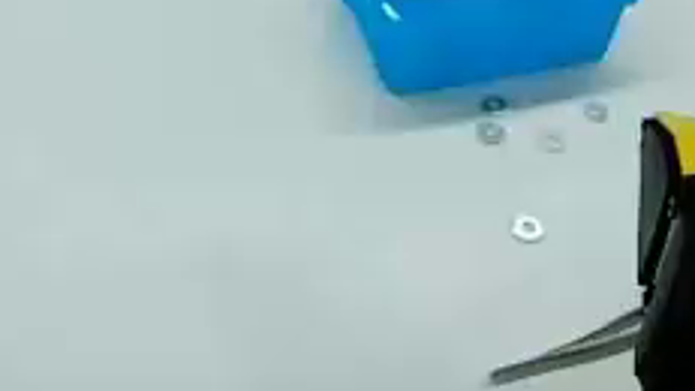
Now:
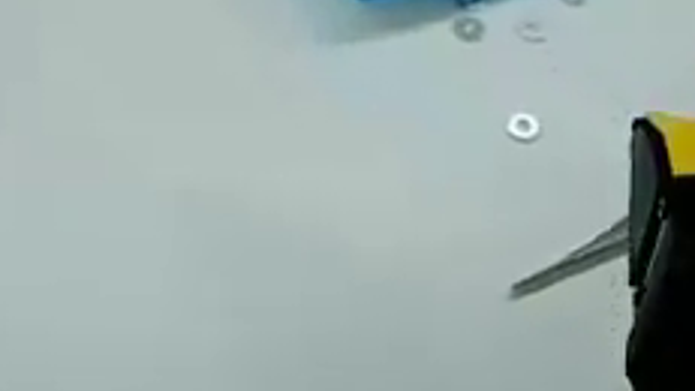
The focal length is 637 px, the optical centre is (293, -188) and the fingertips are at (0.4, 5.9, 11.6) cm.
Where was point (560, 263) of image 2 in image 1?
[545, 356]
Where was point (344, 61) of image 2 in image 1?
[370, 151]
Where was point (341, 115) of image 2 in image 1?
[360, 204]
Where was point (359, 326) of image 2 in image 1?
out of view
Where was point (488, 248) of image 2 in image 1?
[483, 337]
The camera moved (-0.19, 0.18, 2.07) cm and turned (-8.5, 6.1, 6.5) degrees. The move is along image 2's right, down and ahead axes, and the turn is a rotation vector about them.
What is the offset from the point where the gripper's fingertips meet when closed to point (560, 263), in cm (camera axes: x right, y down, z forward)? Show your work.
Same point in image 1: (545, 356)
Lens distortion: too large to triangulate
Estimated depth ≈ 18.5 cm
Right of the camera ≈ 10.3 cm
Down from the camera ≈ 17.5 cm
From the fingertips = (right, down, depth) - fingertips = (10.3, 17.5, 18.5) - (0.4, 5.9, 11.6) = (9.9, 11.6, 6.9) cm
If I closed now, would that point be between the fingertips? no
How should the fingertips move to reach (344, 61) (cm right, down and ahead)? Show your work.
Same point in image 1: (370, 151)
Lens distortion: too large to triangulate
Estimated depth ≈ 28.7 cm
Right of the camera ≈ 2.4 cm
Down from the camera ≈ 11.9 cm
From the fingertips = (right, down, depth) - fingertips = (2.4, 11.9, 28.7) - (0.4, 5.9, 11.6) = (2.0, 6.0, 17.1) cm
If I closed now, would that point be between the fingertips? no
